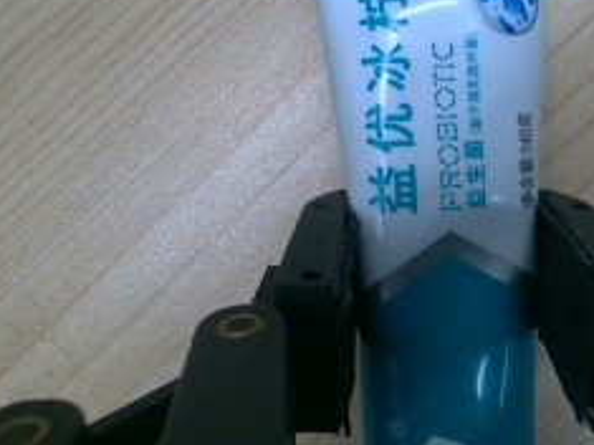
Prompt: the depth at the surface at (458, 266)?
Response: The surface at (458, 266) sits about 7.8 centimeters away.

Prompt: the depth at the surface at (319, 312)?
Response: The surface at (319, 312) sits about 7.1 centimeters away.

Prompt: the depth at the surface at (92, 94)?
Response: The surface at (92, 94) sits about 11.6 centimeters away.

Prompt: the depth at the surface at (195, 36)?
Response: The surface at (195, 36) sits about 11.0 centimeters away.

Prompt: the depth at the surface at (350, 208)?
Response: The surface at (350, 208) sits about 8.6 centimeters away.

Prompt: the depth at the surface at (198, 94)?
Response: The surface at (198, 94) sits about 11.2 centimeters away.

